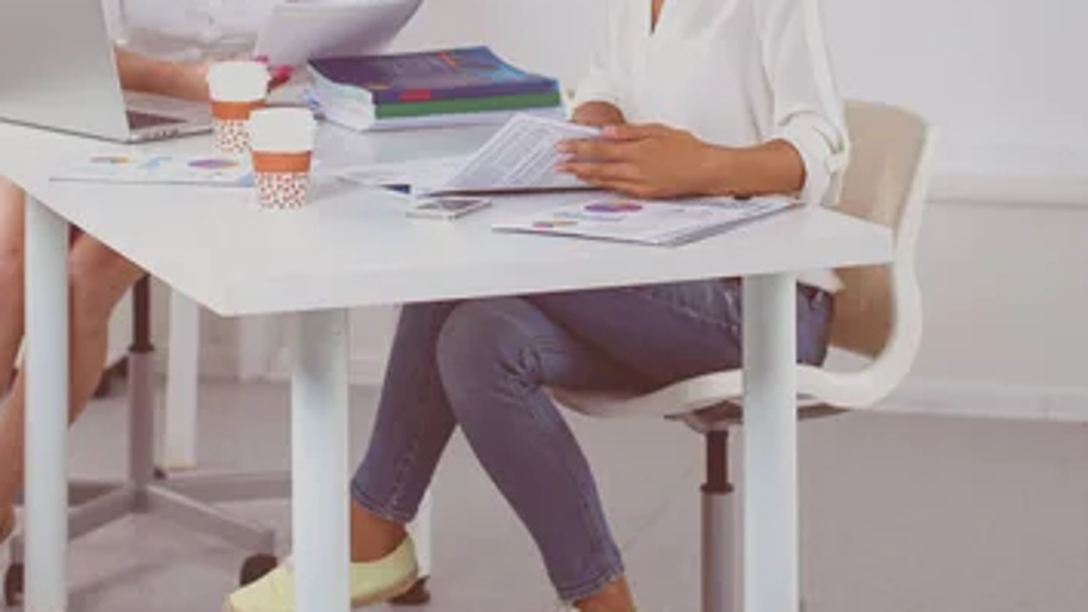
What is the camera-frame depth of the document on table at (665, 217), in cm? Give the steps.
Opposite edges: (504, 221), (760, 221)
True span across the line of sight ~ 26.3 cm
Span in pixels = 760 - 504 = 256 px
Focal length ~ 2600 px
Depth = focal length * true span / span in pixels = 2600 * 26.3 / 256 = 267.1 cm
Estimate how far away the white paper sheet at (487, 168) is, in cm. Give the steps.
Opposite edges: (354, 179), (599, 130)
True span across the line of sight ~ 26.7 cm
Span in pixels = sqrt((599 - 354)**2 + (179 - 130)**2) = 250 px
Depth = focal length * true span / span in pixels = 2600 * 26.7 / 250 = 277.7 cm
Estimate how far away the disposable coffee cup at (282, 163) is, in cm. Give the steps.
Opposite edges: (282, 105), (282, 209)
True span across the line of sight ~ 10.8 cm
Span in pixels = 209 - 105 = 104 px
Depth = focal length * true span / span in pixels = 2600 * 10.8 / 104 = 270.0 cm
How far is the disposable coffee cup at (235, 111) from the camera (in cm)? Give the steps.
Opposite edges: (236, 58), (244, 156)
True span across the line of sight ~ 11.5 cm
Span in pixels = sqrt((244 - 236)**2 + (156 - 58)**2) = 98 px
Depth = focal length * true span / span in pixels = 2600 * 11.5 / 98 = 305.1 cm
